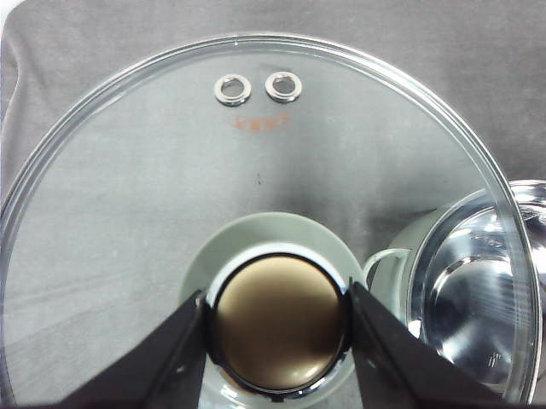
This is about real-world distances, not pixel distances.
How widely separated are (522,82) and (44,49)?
2.165ft

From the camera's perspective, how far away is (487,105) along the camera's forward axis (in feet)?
1.69

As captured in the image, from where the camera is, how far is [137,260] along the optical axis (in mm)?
460

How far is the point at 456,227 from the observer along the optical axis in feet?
1.12

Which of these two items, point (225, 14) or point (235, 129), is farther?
point (225, 14)

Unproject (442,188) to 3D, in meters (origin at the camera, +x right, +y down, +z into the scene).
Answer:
(0.197, -0.019, 0.484)

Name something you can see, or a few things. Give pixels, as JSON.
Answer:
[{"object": "glass lid", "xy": [153, 196]}, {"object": "steamer", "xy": [477, 290]}]

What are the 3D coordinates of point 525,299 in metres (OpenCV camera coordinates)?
(0.109, 0.043, 0.175)

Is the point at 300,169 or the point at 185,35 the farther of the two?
the point at 185,35

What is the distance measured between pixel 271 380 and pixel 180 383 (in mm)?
31

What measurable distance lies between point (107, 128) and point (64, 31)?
0.572 ft

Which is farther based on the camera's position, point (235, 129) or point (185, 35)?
point (185, 35)

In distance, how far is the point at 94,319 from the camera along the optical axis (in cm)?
43.9

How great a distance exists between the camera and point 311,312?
0.11 metres

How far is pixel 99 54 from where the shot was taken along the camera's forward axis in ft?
1.78

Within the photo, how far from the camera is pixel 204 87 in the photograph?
47.8cm

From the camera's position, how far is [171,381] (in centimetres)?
8.0

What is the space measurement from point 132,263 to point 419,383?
43.7 cm
